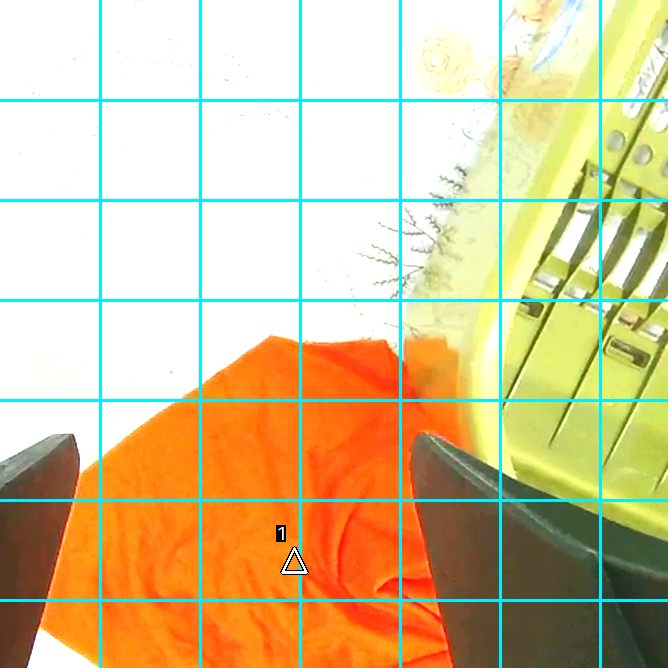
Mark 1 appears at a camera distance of 317 millimeters.
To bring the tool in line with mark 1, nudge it right.
